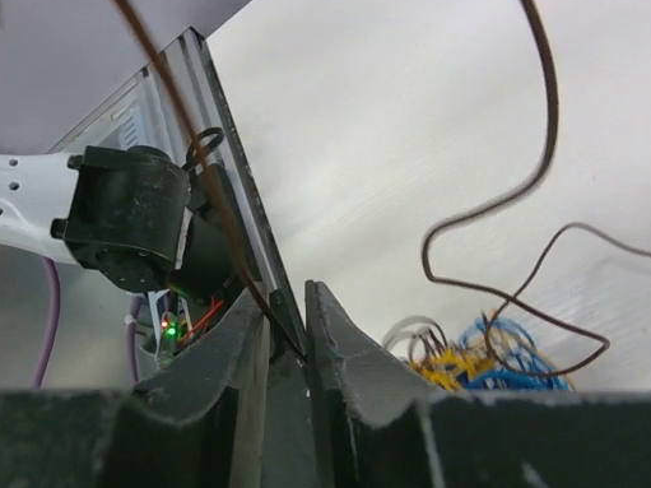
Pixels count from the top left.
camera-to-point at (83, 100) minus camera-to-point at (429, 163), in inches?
9.7
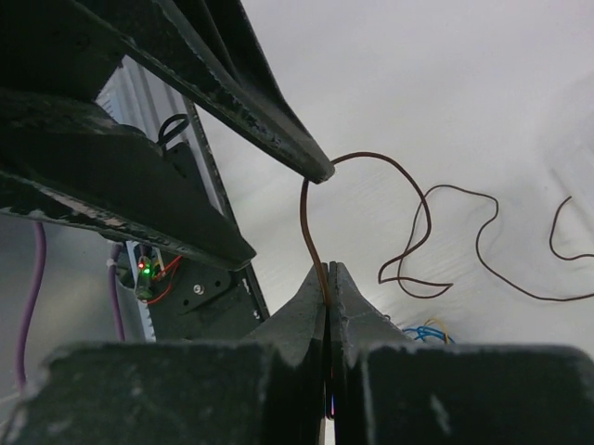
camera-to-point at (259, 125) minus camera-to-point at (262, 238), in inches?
-12.3
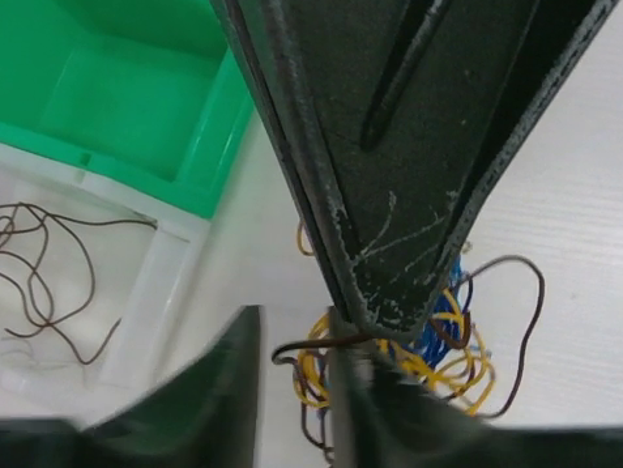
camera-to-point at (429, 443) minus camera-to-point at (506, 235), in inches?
-9.9
